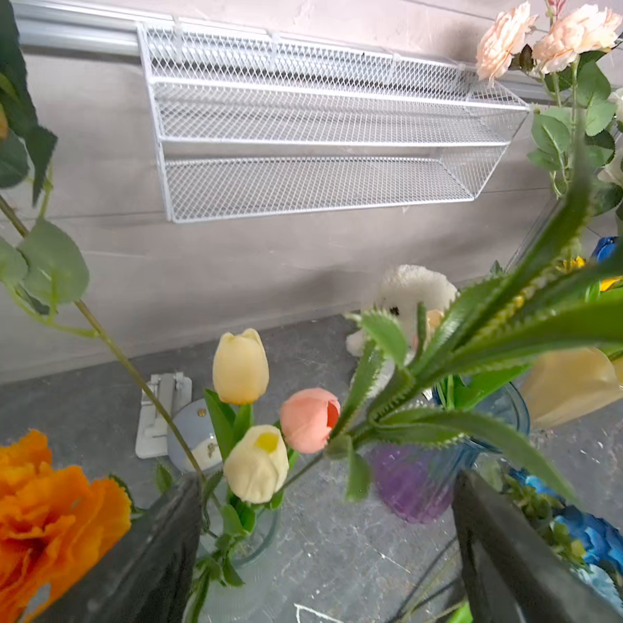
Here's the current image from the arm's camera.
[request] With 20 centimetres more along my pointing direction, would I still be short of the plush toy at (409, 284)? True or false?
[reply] true
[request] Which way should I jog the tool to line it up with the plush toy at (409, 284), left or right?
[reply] right
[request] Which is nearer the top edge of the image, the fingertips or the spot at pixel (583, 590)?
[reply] the fingertips
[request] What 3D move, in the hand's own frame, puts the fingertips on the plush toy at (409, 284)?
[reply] right 11.2 centimetres, then down 11.1 centimetres, then forward 37.0 centimetres
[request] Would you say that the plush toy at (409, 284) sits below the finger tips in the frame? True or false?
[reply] false
